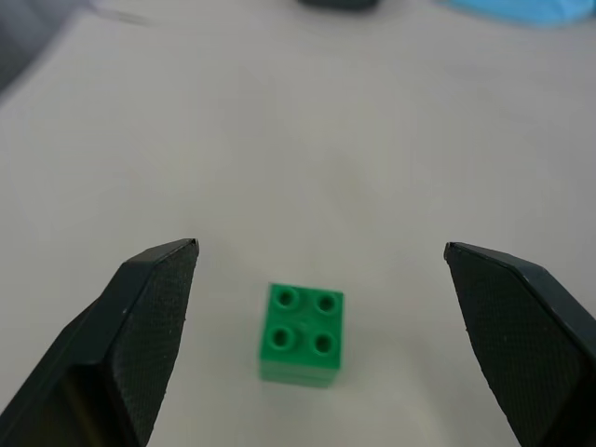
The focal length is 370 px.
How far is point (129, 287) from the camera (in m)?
0.067
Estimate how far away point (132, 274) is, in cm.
7.1
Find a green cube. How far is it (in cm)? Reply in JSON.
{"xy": [300, 333], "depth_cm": 13.8}
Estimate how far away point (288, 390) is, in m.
0.143
